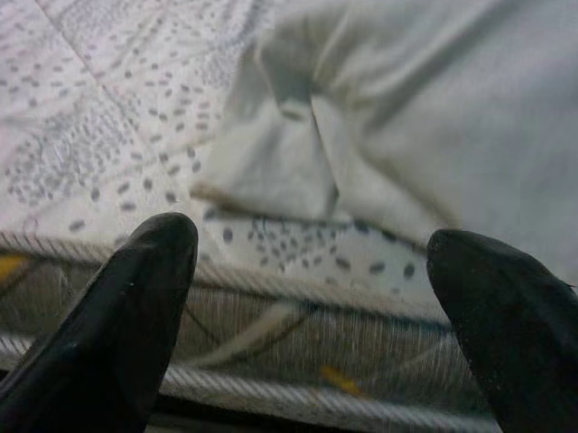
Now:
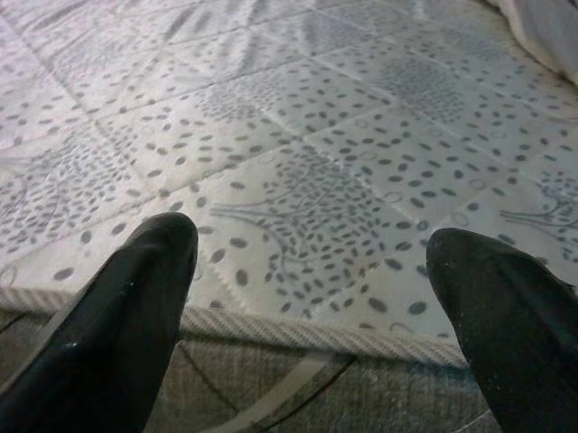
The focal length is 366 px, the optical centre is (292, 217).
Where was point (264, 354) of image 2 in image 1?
[242, 299]
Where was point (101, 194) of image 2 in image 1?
[108, 156]
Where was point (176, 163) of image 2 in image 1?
[176, 129]
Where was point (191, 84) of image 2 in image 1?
[192, 48]
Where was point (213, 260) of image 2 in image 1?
[204, 219]
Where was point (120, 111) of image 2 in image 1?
[125, 75]
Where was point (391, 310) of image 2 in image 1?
[354, 268]
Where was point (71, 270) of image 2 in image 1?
[84, 223]
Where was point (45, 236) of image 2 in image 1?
[60, 193]
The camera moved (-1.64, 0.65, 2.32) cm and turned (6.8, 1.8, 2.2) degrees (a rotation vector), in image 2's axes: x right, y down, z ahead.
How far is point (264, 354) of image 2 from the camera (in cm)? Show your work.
In image 1: (242, 299)
Lens distortion: small
Corrected for the turn = (242, 299) rotated by (-6.8, -1.8, -2.2) degrees = (232, 349)
Parallax in x = 232 - 264 = -32 px
Pixels from centre = 232 - 292 = -60 px
Depth = (focal length * move right - pixels from centre * move ahead) / parallax = (366 * (-1.64) - (-60) * 2.32) / (-32) = (-600.24 - (-139.2)) / (-32) = -461.04 / (-32) = 14.4 cm
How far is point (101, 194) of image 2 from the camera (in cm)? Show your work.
In image 1: (108, 156)
Lens distortion: small
Corrected for the turn = (108, 156) rotated by (-6.8, -1.8, -2.2) degrees = (94, 207)
Parallax in y = 207 - 194 = 13 px
Pixels from centre = 207 - 217 = -10 px
Depth = (focal length * move down - pixels from centre * move ahead) / parallax = (366 * 0.65 - (-10) * 2.32) / 13 = (237.9 - (-23.2)) / 13 = 261.1 / 13 = 20.1 cm
